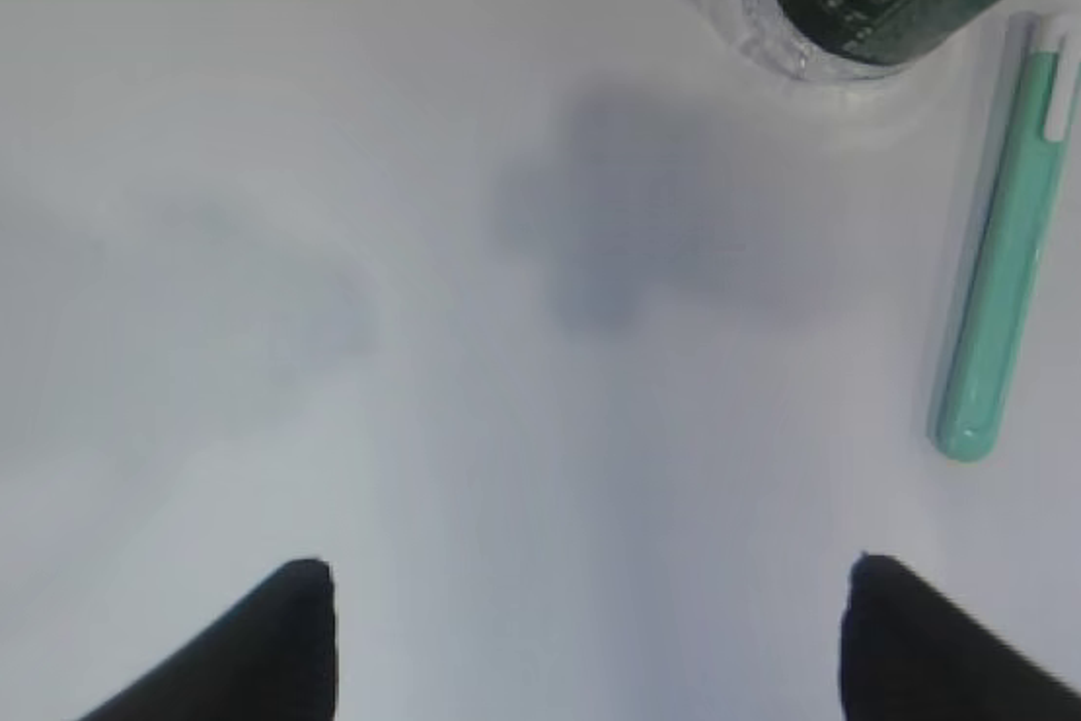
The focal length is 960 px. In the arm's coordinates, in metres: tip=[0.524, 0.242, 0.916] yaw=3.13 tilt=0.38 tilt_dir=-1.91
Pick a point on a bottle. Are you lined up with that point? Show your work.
Bottle: pixel (869, 4)
Spot straight below the gripper: (517, 497)
Offset right in the picture: about 0.073 m
Offset up in the picture: about 0.116 m
Picture right, in the arm's axes = (cos(yaw), sin(yaw)) = (cos(3.13), sin(3.13)) = (-1.000, 0.012)
Picture up, in the arm's axes = (-sin(yaw), cos(yaw)) = (-0.012, -1.000)
Move = offset right * picture right + offset up * picture up = 0.073 * (-1.000, 0.012) + 0.116 * (-0.012, -1.000) = (-0.074, -0.115) m
Target = tip + move = (0.524, 0.242) + (-0.074, -0.115) = (0.450, 0.127) m
Length of the move = sqrt((-0.074)^2 + (-0.115)^2) = 0.137 m
Lined up (within 0.02 m)? 0.137 >= 0.02, so no
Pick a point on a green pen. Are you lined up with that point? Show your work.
Green pen: pixel (1033, 156)
Spot straight below the gripper: (517, 497)
Offset right in the picture: about 0.142 m
Offset up in the picture: about 0.095 m
Picture right, in the arm's axes = (cos(yaw), sin(yaw)) = (cos(3.13), sin(3.13)) = (-1.000, 0.012)
Picture up, in the arm's axes = (-sin(yaw), cos(yaw)) = (-0.012, -1.000)
Move = offset right * picture right + offset up * picture up = 0.142 * (-1.000, 0.012) + 0.095 * (-0.012, -1.000) = (-0.143, -0.093) m
Target = tip + move = (0.524, 0.242) + (-0.143, -0.093) = (0.381, 0.149) m
Length of the move = sqrt((-0.143)^2 + (-0.093)^2) = 0.171 m
Lined up (within 0.02 m)? 0.171 >= 0.02, so no
